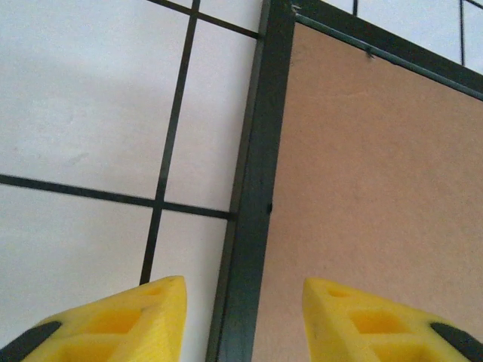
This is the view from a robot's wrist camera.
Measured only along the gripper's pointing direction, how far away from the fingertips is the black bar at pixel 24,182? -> Around 3.5 cm to go.
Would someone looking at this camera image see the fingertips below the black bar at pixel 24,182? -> Yes.
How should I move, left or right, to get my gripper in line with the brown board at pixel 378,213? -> Right!
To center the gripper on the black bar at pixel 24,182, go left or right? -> Left, as far as I can tell.
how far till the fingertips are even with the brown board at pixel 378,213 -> The brown board at pixel 378,213: 7.8 cm.
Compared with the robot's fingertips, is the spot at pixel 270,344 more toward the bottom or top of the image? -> The spot at pixel 270,344 is closer to the bottom edge than the robot's fingertips.
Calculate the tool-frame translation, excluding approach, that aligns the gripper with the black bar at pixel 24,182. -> Move the gripper 8.6 cm to the left and 2.1 cm up.
